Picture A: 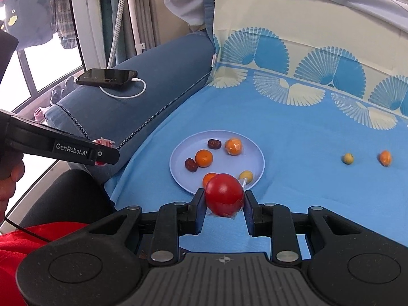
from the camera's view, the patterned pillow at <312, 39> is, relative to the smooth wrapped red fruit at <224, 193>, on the right.
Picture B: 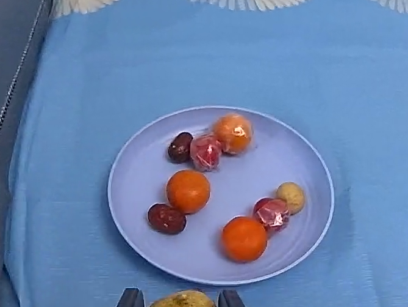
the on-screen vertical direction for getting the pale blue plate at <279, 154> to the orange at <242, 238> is down
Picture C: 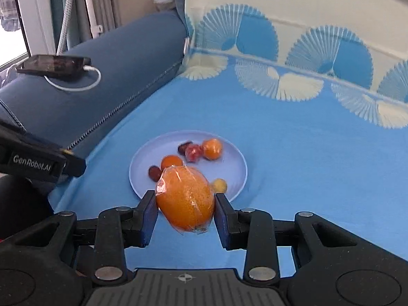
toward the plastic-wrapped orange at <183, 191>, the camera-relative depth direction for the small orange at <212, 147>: closer
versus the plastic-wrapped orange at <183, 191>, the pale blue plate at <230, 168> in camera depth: farther
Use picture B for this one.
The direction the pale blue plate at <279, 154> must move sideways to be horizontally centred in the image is left.
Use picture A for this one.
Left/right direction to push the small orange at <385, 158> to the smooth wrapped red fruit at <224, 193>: left.
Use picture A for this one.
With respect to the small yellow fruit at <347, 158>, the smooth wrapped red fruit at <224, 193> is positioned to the left in the frame.
